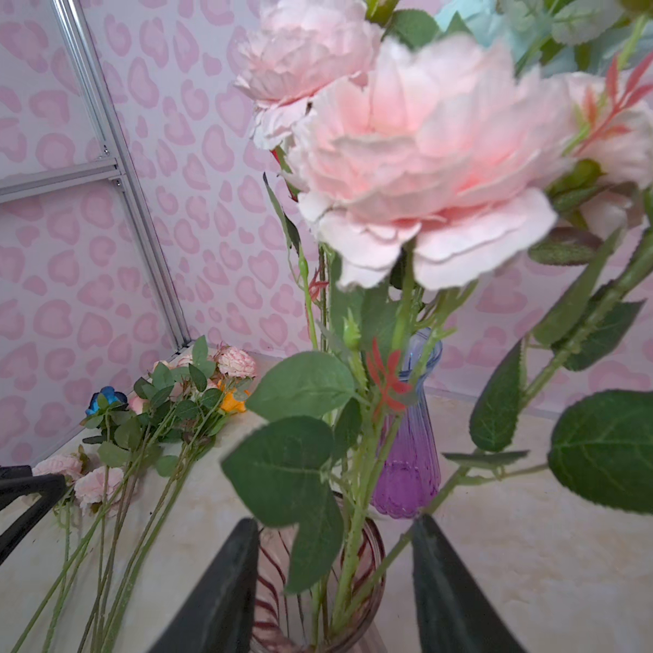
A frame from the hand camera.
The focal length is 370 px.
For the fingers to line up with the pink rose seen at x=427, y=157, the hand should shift 2.3 centimetres to the right.
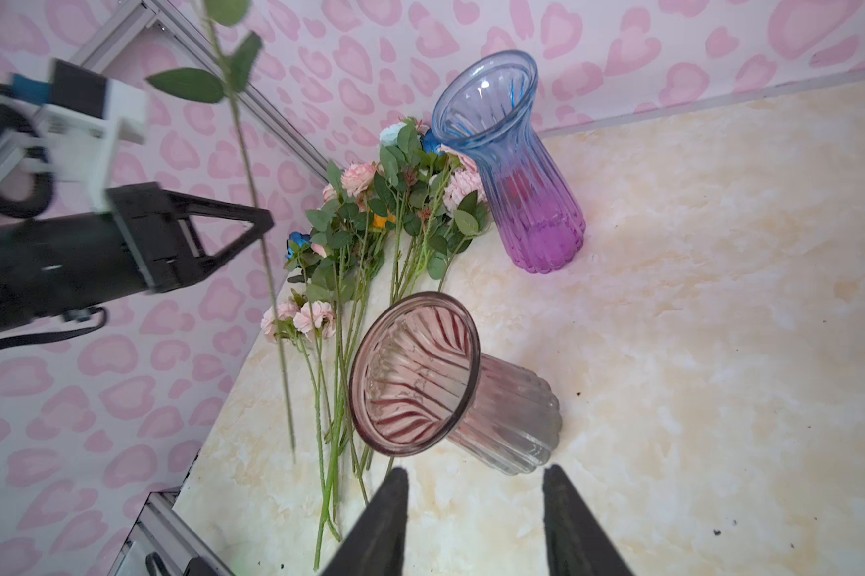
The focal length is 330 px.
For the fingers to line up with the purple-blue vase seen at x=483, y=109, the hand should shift 1.5 centimetres to the right.
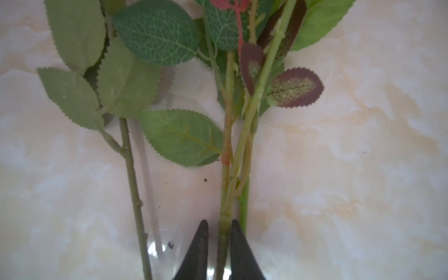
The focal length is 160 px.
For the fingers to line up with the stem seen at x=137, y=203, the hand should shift 4.8 centimetres to the left.
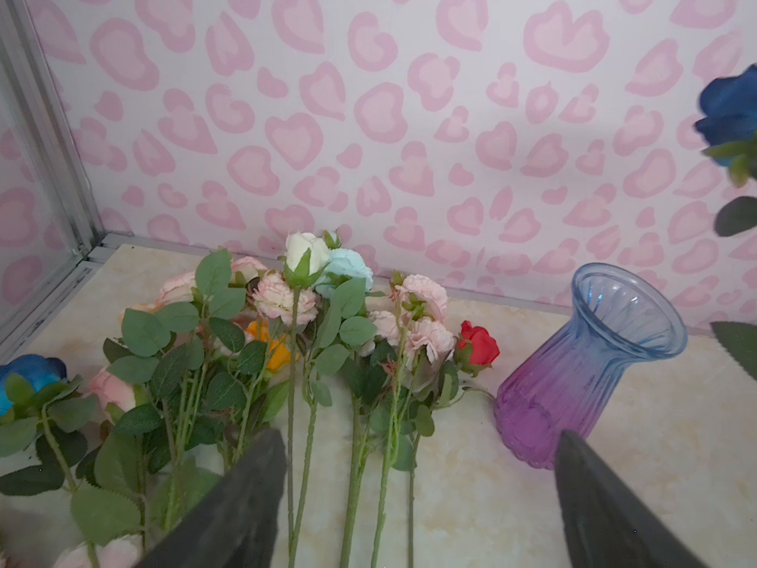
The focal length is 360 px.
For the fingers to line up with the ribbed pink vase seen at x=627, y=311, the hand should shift 20.9 centimetres to the right.
